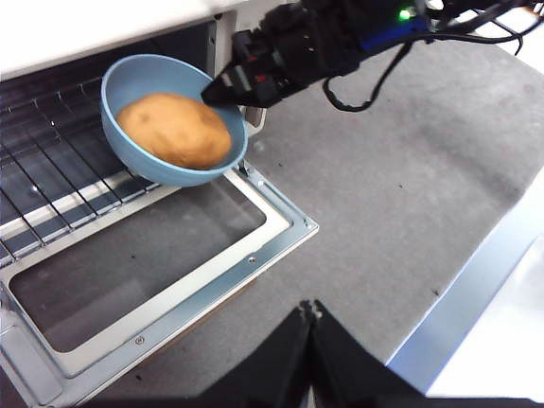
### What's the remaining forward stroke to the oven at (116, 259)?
29 centimeters.

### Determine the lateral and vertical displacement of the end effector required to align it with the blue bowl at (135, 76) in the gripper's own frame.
Left 16 centimeters, up 6 centimeters.

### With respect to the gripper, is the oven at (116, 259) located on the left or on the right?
Left.

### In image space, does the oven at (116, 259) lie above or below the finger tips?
Above.

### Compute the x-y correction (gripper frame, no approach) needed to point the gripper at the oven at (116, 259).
Left 20 centimeters, down 11 centimeters.

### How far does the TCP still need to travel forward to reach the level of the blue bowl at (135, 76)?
31 centimeters.

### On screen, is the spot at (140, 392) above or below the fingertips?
Below.

